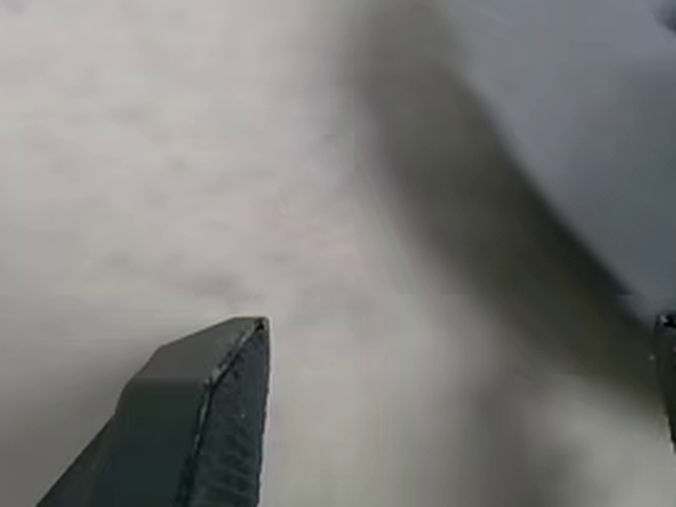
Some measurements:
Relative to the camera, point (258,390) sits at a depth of 11 centimeters.
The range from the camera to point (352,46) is 15 centimeters.
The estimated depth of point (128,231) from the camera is 13 centimeters.
